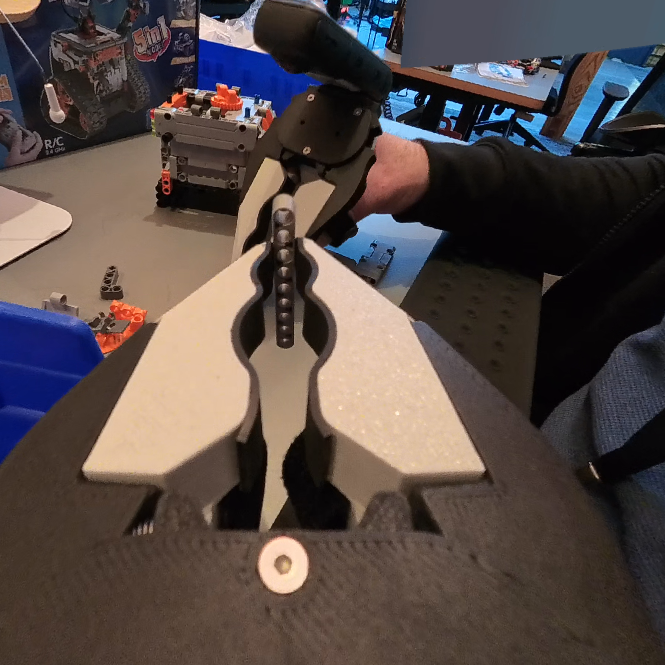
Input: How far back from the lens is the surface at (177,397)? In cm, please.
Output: about 7.5 cm
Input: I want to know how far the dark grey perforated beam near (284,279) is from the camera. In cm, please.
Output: about 13.4 cm
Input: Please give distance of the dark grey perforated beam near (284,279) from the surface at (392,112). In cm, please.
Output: about 247.8 cm
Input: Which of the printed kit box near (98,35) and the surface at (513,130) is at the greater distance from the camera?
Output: the surface at (513,130)
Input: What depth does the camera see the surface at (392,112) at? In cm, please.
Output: about 223.9 cm
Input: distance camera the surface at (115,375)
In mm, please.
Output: about 77 mm
